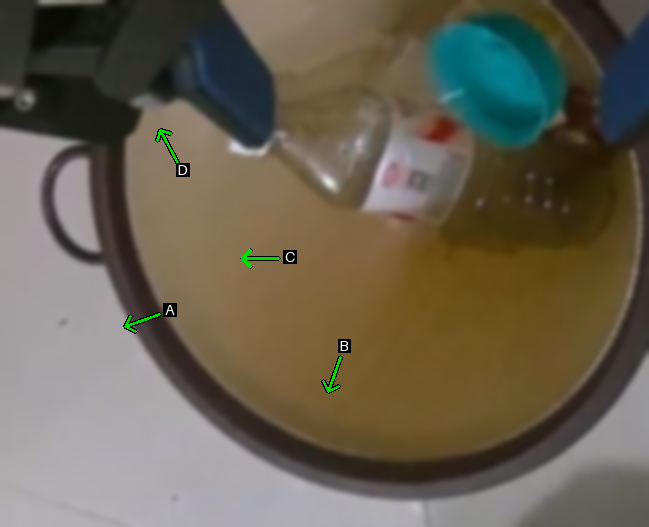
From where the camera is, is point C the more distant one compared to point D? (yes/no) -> Yes.
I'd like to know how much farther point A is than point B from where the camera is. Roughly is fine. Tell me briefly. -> From the camera, point A is more distant than point B by 359 mm.
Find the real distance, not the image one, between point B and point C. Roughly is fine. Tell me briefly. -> Point C lies at a distance from point B of about 86 mm.
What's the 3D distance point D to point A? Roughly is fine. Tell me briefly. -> Point A lies at a distance from point D of about 421 mm.
